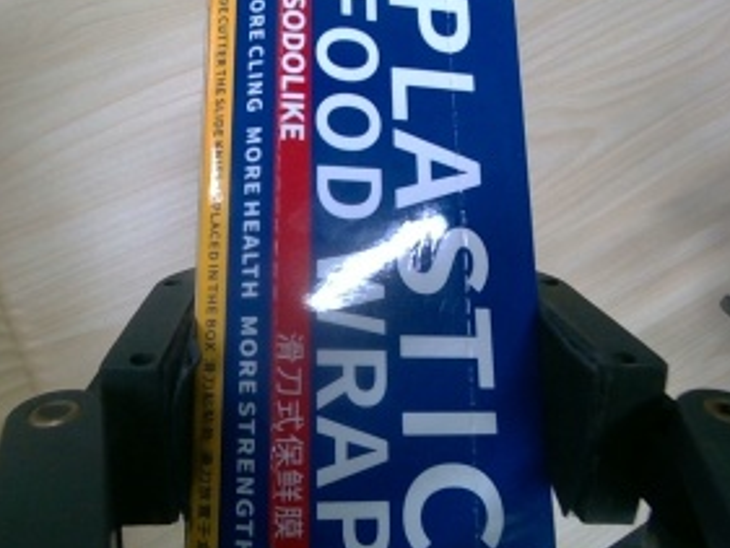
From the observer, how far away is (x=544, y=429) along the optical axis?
9.1 cm

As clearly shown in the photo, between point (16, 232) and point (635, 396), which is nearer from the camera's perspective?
point (635, 396)

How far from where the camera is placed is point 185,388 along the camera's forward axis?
7.7 centimetres

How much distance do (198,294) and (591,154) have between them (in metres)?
0.36

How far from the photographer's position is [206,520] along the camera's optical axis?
0.256 feet

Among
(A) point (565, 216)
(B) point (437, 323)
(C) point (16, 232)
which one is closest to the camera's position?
(B) point (437, 323)

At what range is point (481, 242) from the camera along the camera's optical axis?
9.6cm

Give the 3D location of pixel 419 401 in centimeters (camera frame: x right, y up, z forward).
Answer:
(0.8, -1.9, 8.8)

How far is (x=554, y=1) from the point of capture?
385 mm

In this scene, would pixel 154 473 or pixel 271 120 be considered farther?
pixel 271 120

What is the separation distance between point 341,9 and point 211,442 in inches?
3.07

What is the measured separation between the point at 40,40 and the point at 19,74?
0.02 meters

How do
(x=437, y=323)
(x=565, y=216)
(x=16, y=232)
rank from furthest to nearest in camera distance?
1. (x=565, y=216)
2. (x=16, y=232)
3. (x=437, y=323)

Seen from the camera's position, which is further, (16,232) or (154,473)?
(16,232)

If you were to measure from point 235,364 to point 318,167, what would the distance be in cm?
3.5

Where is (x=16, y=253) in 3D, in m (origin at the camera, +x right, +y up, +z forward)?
(-0.182, 0.011, 0.276)

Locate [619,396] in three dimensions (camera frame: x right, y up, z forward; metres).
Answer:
(0.033, -0.016, 0.077)

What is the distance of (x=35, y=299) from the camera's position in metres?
0.28

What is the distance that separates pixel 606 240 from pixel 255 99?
34.3 centimetres

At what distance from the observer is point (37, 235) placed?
11.01 inches

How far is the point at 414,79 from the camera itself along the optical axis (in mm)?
102

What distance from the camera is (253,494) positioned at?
3.14 inches

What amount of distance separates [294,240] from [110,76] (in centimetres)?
26.3
